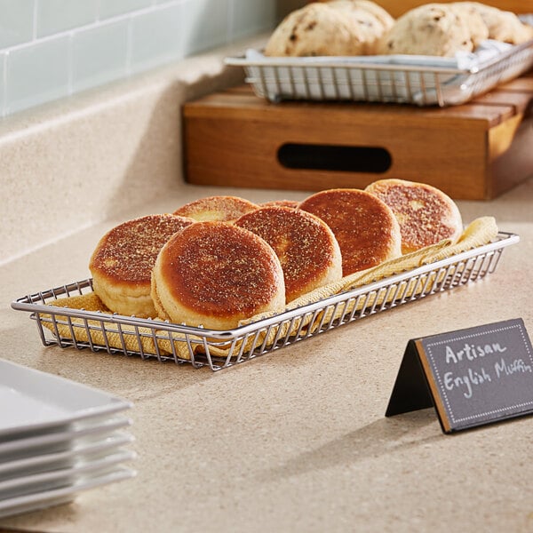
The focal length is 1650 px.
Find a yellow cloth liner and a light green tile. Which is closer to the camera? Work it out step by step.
Yellow cloth liner: at (290, 327), depth ≈ 115.7 cm
Light green tile: at (37, 74), depth ≈ 151.1 cm
Compare the depths: 115.7 < 151.1
Answer: yellow cloth liner
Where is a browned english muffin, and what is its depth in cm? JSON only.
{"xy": [216, 277], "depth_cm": 113.7}
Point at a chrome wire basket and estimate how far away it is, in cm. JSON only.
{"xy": [257, 331], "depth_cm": 112.0}
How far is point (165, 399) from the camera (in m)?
1.088
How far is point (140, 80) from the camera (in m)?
1.671
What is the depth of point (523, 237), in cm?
148.3
